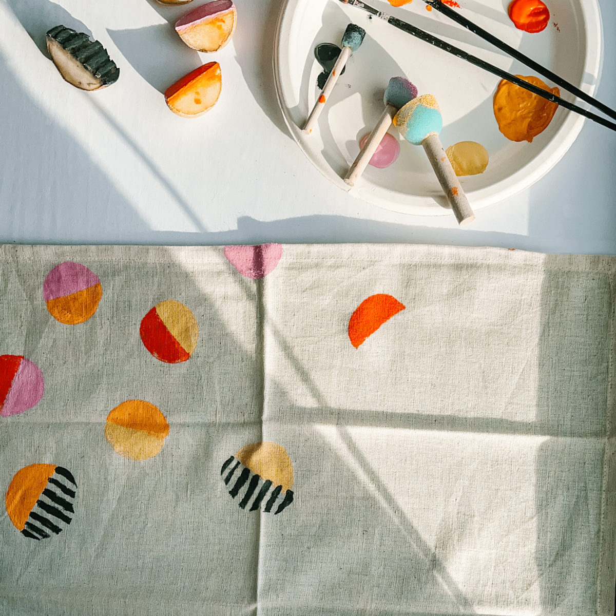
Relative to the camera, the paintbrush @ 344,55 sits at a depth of 477 mm.
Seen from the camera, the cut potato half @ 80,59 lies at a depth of 490 mm.
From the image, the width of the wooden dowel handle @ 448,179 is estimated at 12 mm.
